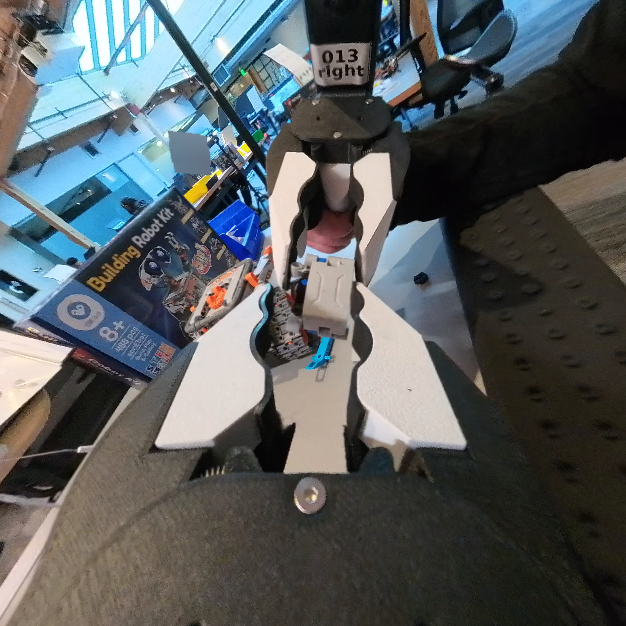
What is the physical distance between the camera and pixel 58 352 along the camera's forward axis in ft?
0.995

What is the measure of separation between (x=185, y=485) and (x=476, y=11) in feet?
7.743

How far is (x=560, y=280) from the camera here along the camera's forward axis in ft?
0.669

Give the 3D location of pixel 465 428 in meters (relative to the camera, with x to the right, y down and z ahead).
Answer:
(0.038, 0.028, 0.065)

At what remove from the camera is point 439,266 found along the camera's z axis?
12.11 inches

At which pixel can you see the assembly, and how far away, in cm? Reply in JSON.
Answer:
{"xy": [326, 298], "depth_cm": 14.4}

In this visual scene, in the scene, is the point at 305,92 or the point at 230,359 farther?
the point at 305,92

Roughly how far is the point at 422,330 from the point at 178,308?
374 mm

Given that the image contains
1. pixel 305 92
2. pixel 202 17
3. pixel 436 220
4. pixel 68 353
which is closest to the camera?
pixel 68 353

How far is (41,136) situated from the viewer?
15.718ft

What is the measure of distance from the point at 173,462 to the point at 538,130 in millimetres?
393

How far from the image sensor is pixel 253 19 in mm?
4791

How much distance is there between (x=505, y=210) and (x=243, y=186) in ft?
10.554

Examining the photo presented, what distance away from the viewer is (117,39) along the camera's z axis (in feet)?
15.546

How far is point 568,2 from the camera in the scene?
2.454 metres

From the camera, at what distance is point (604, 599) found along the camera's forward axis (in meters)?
0.113

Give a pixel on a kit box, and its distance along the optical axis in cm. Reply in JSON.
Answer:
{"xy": [118, 288], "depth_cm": 36.4}

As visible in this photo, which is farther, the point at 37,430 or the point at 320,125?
the point at 37,430

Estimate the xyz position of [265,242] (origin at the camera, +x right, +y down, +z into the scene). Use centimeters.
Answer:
(-12.5, -18.7, 70.0)
